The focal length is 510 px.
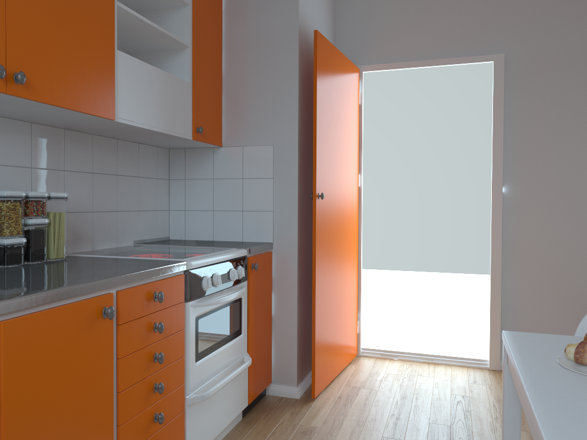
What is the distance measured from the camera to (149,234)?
289cm

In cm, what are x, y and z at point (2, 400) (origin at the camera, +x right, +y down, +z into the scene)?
(-63, 42, 115)

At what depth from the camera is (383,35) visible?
11.6ft

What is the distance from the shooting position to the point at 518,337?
1203mm

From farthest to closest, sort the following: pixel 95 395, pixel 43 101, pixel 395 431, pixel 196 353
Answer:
pixel 395 431
pixel 196 353
pixel 43 101
pixel 95 395

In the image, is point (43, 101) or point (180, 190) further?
point (180, 190)

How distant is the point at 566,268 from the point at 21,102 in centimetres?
315

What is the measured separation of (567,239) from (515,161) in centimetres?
58

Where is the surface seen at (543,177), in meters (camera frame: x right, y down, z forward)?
(1.69, -0.23, 3.24)

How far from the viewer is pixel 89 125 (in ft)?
7.03

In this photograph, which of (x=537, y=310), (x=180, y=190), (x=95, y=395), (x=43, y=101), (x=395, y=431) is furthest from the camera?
(x=537, y=310)

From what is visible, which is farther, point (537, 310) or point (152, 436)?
point (537, 310)

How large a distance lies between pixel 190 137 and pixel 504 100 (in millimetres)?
2072

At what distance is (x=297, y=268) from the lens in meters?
2.83

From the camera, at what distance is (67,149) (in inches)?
89.4

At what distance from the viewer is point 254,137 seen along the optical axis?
290 centimetres

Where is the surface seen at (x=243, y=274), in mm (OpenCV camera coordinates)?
(-164, 281, 2384)

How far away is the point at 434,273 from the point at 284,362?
13.9 m

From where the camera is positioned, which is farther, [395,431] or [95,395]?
[395,431]

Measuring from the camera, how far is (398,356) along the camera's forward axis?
3536 mm

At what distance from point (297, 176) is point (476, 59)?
152 cm

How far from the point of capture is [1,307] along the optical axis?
1145mm

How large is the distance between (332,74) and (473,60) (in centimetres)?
104
